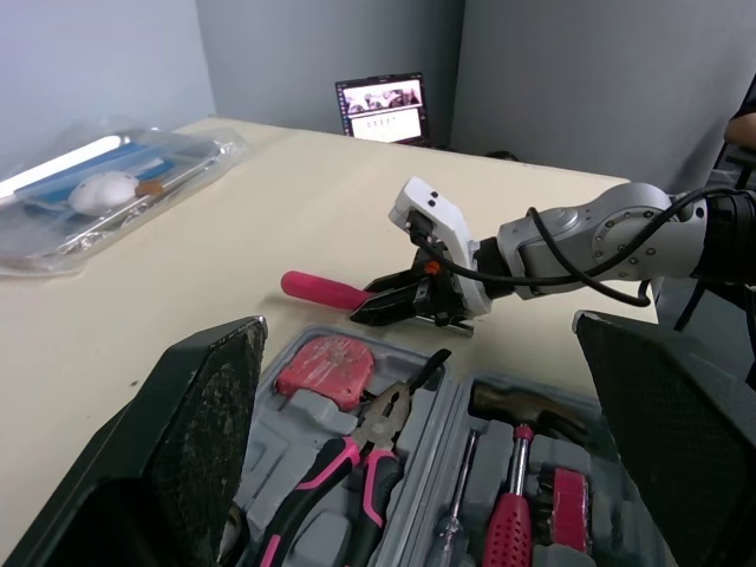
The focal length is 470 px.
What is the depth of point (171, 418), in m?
0.06
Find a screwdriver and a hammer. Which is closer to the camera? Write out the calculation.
Screwdriver: pixel (450, 543), depth ~ 22.9 cm
Hammer: pixel (513, 406), depth ~ 29.5 cm
Compare the depths: 22.9 < 29.5
Answer: screwdriver
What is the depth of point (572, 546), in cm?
22.3
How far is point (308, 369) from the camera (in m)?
0.32
